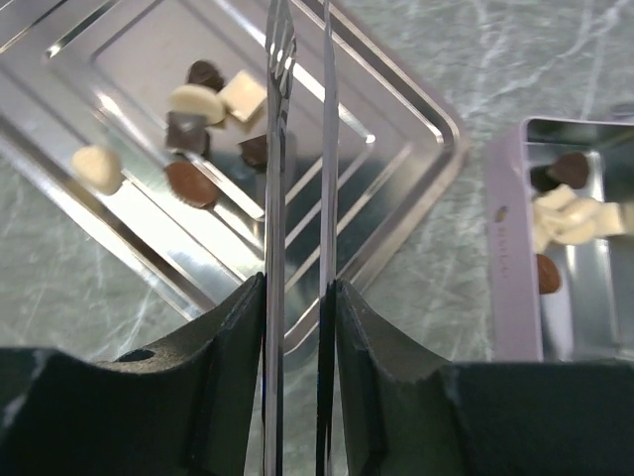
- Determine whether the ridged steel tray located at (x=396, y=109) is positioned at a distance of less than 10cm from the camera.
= No
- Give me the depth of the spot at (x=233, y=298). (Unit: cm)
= 11.8
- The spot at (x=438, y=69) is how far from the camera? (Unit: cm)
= 33.2
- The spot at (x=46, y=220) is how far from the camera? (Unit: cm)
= 26.5
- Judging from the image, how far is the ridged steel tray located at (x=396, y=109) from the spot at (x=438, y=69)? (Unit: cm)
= 5.6
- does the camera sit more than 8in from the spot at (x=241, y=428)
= No
